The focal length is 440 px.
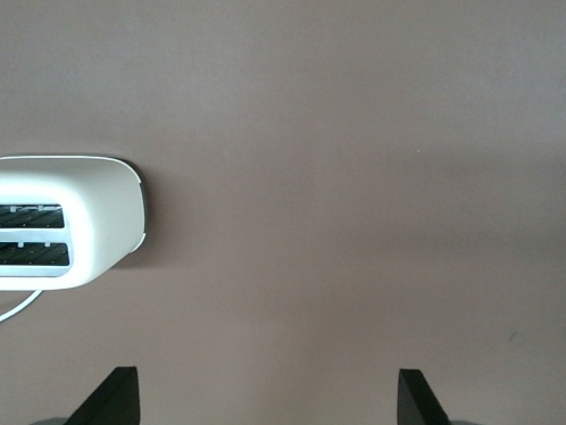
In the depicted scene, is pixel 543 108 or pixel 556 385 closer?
pixel 543 108

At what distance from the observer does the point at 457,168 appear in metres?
0.590

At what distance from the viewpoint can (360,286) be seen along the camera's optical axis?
634mm

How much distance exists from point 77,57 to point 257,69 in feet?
0.763

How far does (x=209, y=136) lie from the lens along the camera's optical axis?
595 millimetres

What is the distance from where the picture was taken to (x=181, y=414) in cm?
69.7

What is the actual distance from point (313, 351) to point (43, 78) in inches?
20.96

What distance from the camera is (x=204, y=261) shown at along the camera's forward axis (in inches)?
25.06

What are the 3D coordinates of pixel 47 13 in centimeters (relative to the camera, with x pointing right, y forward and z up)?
(-29.7, 56.9, 25.1)

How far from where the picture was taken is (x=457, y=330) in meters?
0.644

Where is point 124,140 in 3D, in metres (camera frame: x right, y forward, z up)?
(-0.213, 0.602, 0.097)

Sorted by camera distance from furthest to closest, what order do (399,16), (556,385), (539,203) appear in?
1. (556,385)
2. (539,203)
3. (399,16)

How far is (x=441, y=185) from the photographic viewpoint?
1.957ft

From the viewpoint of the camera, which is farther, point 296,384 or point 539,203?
point 296,384

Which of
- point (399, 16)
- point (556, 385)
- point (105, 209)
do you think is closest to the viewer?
point (105, 209)

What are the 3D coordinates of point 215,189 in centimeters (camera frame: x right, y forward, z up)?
(-9.3, 61.2, 3.2)

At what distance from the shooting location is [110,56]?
57.7cm

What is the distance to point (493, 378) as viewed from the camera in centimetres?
66.0

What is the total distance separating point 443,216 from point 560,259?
185mm

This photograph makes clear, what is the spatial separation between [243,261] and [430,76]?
0.354 m

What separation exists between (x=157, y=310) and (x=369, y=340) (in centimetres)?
32.2

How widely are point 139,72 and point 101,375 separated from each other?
46.1cm

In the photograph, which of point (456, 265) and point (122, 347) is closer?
point (456, 265)
